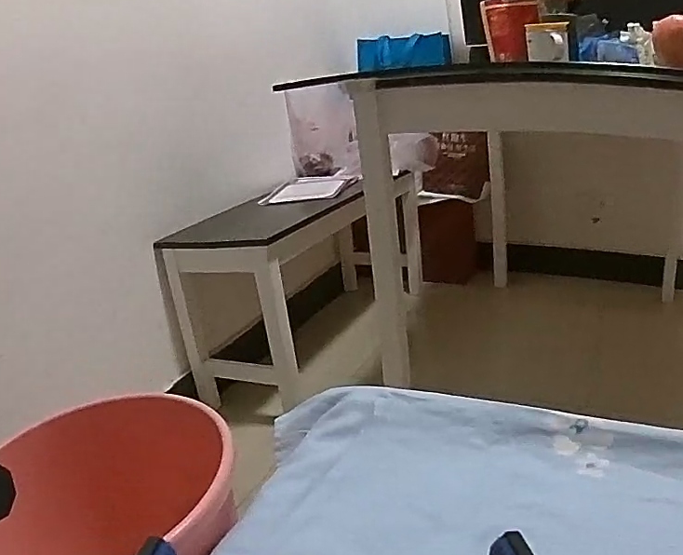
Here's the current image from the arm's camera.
Question: Where in the image can you see a blue floral cloth?
Answer: (528, 512)

